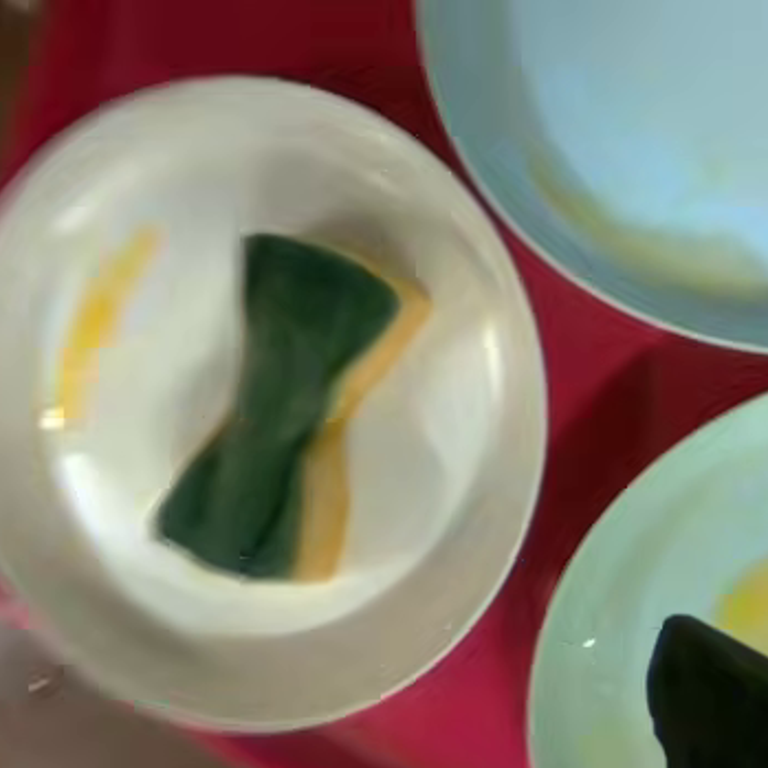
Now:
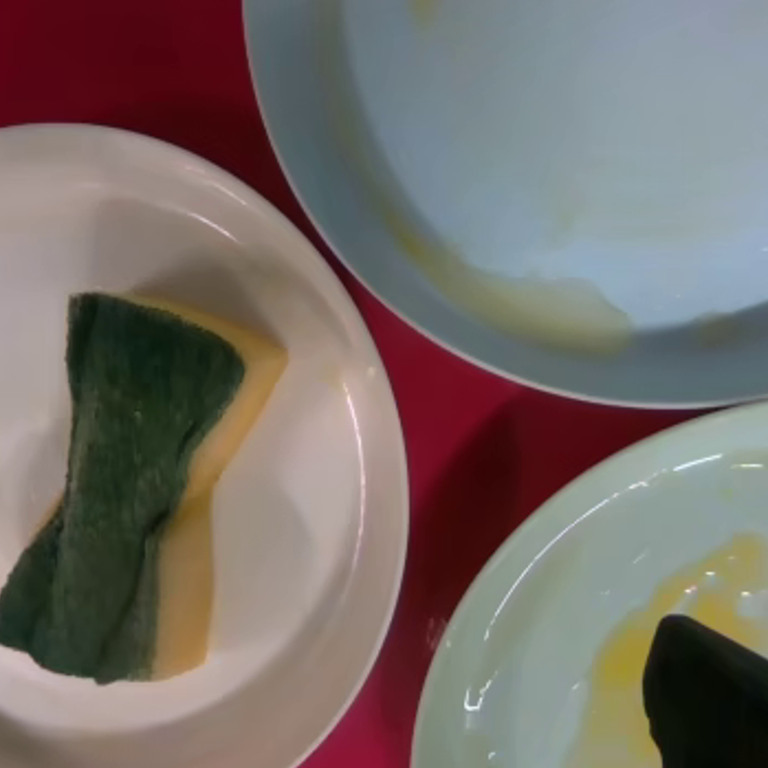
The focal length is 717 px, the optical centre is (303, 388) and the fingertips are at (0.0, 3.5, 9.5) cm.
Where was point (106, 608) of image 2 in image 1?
[258, 513]
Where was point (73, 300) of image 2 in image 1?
[245, 239]
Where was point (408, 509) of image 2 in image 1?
[545, 442]
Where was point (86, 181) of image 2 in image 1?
[258, 135]
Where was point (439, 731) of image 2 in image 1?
[556, 657]
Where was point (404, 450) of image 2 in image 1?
[545, 388]
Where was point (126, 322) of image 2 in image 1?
[296, 259]
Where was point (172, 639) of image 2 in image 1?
[312, 548]
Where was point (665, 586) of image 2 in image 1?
out of view
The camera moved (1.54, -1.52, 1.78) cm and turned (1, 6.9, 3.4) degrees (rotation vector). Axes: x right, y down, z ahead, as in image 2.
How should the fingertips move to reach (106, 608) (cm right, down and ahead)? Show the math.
Same point in image 1: (258, 513)
Lens distortion: small
Without the rotation = (258, 513) rotated by (-1, -6.9, -3.4) degrees = (178, 533)
Disparity in y = 533 − 608 = -75 px
Pixels from centre = 533 − 388 = 145 px
Depth = (focal length × move down − pixels from centre × move ahead) ÷ disparity = (717 × (-1.52) − 145 × 1.78) ÷ (-75) = (-1089.84 − 258.1) ÷ (-75) = -1347.94 ÷ (-75) = 18.0 cm
Right of the camera = (x − centre x) × depth ÷ focal length = (106 − 303) × 18.0 ÷ 717 = -4.9 cm
Down from the camera = (y − centre y) × depth ÷ focal length = (608 − 388) × 18.0 ÷ 717 = 5.5 cm
Offset = (right, down, depth) − fingertips = (-4.9, 5.5, 18.0) − (0.0, 3.5, 9.5) = (-4.9, 2.0, 8.5) cm
Between the fingers? no
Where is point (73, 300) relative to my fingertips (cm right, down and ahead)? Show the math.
Same point in image 1: (245, 239)
Lens distortion: small
Without the rotation = (245, 239) rotated by (-1, -6.9, -3.4) degrees = (149, 256)
Disparity in x = 149 − 73 = 76 px
Pixels from centre = 149 − 303 = -154 px
Depth = (focal length × move right − pixels from centre × move ahead) ÷ disparity = (717 × 1.54 − (-154) × 1.78) ÷ 76 = (1104.18 − (-274.12)) ÷ 76 = 1378.3 ÷ 76 = 18.1 cm
Right of the camera = (x − centre x) × depth ÷ focal length = (73 − 303) × 18.1 ÷ 717 = -5.8 cm
Down from the camera = (y − centre y) × depth ÷ focal length = (300 − 388) × 18.1 ÷ 717 = -2.2 cm
Offset = (right, down, depth) − fingertips = (-5.8, -2.2, 18.1) − (0.0, 3.5, 9.5) = (-5.8, -5.7, 8.6) cm
Between the fingers? no
